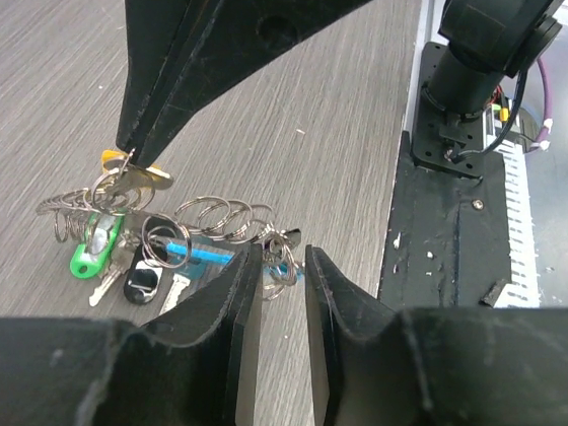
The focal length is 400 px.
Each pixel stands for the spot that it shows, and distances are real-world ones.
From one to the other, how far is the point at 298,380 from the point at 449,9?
1.029ft

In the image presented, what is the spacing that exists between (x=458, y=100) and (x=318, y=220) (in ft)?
0.639

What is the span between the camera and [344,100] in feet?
1.344

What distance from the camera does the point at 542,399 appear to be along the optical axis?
3.0 cm

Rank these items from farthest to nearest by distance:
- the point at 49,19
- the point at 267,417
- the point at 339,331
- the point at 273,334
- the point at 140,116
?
the point at 49,19, the point at 273,334, the point at 267,417, the point at 140,116, the point at 339,331

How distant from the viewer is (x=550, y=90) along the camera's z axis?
469 millimetres

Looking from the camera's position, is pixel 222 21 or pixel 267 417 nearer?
pixel 222 21

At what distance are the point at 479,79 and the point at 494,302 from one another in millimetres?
204

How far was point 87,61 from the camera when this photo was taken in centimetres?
39.1

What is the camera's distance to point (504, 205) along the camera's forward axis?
360mm

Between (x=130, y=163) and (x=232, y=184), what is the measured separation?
0.663ft

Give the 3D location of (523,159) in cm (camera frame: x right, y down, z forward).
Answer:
(24.5, -5.4, 39.8)

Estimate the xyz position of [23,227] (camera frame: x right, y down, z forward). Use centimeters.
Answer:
(-18.9, 1.1, 29.0)

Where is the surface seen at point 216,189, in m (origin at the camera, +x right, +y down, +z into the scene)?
(-0.056, -0.020, 0.330)

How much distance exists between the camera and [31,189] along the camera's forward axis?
308mm

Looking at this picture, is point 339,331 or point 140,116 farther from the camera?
point 140,116

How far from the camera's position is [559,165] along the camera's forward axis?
40.0 centimetres

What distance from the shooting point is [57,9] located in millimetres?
427

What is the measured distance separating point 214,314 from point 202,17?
63mm

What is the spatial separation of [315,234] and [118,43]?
292mm

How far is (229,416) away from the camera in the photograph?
7.3 cm

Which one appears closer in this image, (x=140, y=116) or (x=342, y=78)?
(x=140, y=116)

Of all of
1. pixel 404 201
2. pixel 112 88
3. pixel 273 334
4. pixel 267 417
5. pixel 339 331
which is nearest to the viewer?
pixel 339 331
